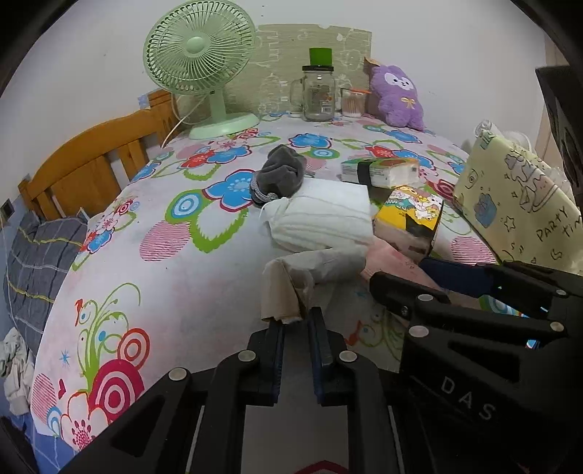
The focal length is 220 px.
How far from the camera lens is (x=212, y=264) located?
0.16m

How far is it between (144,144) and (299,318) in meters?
0.72

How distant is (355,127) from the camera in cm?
41.3

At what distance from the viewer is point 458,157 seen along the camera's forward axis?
0.34 m

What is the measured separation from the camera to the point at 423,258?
14.1 centimetres

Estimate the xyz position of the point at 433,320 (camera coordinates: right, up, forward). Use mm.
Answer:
(53, -25, 71)

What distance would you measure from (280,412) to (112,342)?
126 millimetres

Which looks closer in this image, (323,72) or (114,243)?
(114,243)

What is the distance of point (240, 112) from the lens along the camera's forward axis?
526 mm

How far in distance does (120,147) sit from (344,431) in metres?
0.81

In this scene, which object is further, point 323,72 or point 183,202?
point 323,72

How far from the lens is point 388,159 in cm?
19.5

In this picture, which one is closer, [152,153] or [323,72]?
[323,72]

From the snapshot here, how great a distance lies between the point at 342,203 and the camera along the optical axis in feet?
0.53

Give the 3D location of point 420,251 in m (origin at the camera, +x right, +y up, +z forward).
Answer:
(0.091, 0.002, 0.143)

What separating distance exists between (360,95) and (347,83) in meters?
0.10

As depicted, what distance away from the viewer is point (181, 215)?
0.689 ft

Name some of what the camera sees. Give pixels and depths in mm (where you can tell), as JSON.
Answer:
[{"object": "purple plush", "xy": [397, 95], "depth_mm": 415}, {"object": "beige tissue pack", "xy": [292, 281], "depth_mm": 109}, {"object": "orange-topped tissue pack", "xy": [383, 170], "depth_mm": 179}, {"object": "green fan", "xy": [200, 62]}, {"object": "floral tablecloth", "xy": [164, 255], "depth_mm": 171}, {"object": "white pack", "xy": [324, 215], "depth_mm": 151}]
